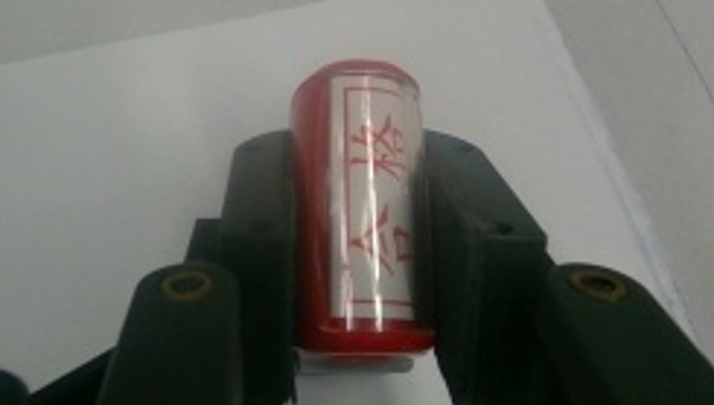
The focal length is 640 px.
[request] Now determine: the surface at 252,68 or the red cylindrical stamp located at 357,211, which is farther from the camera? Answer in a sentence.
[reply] Between the surface at 252,68 and the red cylindrical stamp located at 357,211, the one lying at greater depth is the surface at 252,68.
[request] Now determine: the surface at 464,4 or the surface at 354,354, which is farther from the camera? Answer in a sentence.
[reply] Between the surface at 464,4 and the surface at 354,354, the one lying at greater depth is the surface at 464,4.
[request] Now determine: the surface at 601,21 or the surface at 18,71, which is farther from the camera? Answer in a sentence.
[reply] Between the surface at 601,21 and the surface at 18,71, the one lying at greater depth is the surface at 601,21.
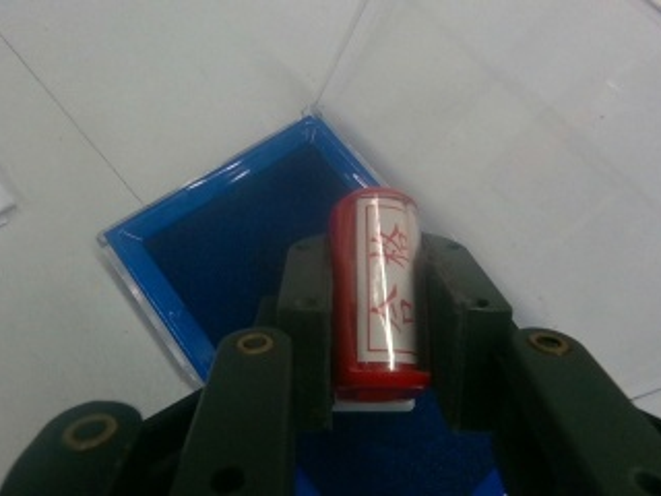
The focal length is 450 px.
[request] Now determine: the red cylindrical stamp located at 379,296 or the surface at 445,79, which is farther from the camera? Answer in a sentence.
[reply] Between the red cylindrical stamp located at 379,296 and the surface at 445,79, the one lying at greater depth is the surface at 445,79.
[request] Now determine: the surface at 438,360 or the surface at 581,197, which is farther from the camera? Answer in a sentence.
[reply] Between the surface at 438,360 and the surface at 581,197, the one lying at greater depth is the surface at 581,197.
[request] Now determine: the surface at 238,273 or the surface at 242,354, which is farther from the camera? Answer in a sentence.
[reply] Between the surface at 238,273 and the surface at 242,354, the one lying at greater depth is the surface at 238,273.
